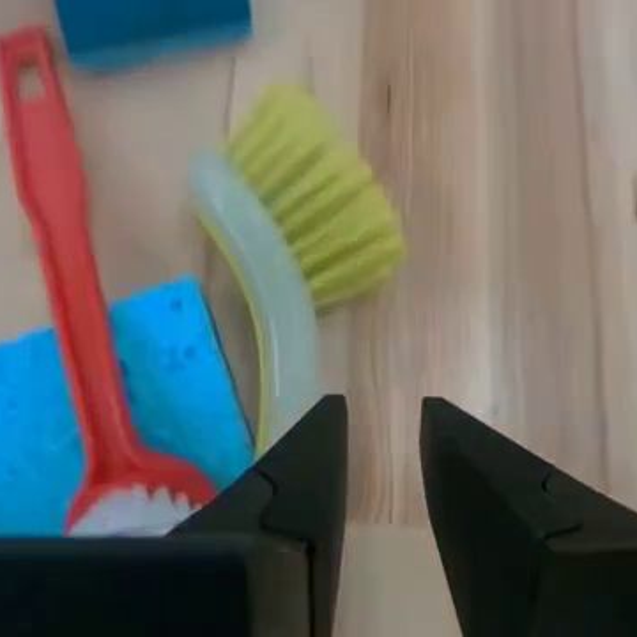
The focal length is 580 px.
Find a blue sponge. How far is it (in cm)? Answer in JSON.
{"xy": [119, 32], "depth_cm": 18.8}
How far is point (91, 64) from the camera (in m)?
0.195
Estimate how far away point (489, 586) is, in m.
0.073
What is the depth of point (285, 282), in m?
0.165
